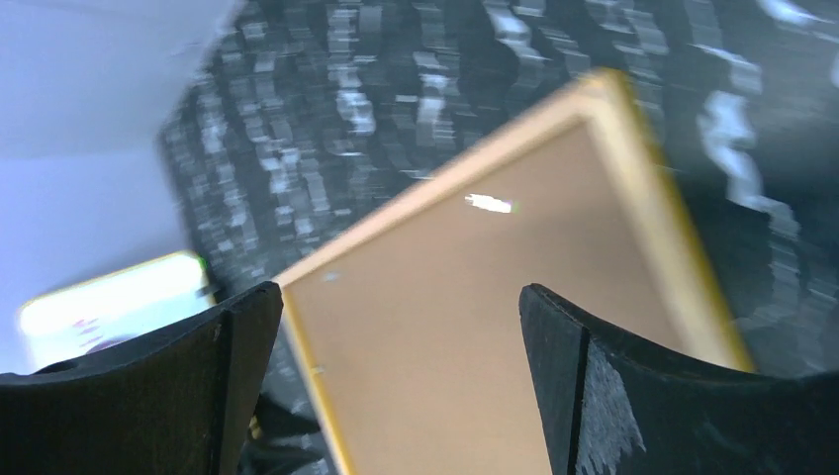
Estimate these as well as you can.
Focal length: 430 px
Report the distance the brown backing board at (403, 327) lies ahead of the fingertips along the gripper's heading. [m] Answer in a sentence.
Measured along the approach axis, the fingertips are short of the brown backing board by 0.104 m.

